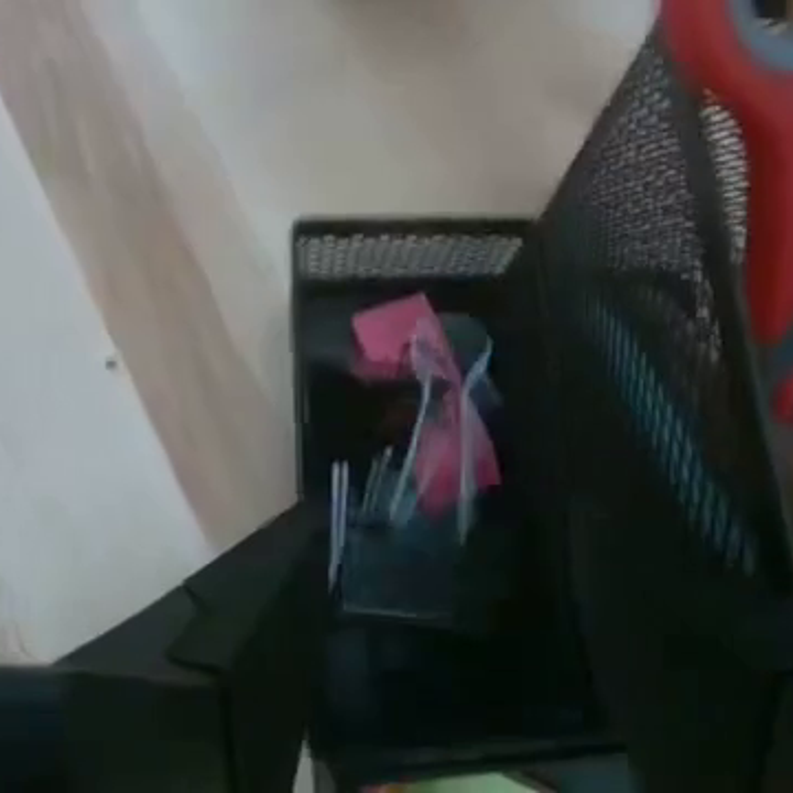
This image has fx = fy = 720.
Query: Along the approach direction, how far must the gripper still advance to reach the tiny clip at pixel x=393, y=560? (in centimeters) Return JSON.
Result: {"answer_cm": 4.2}
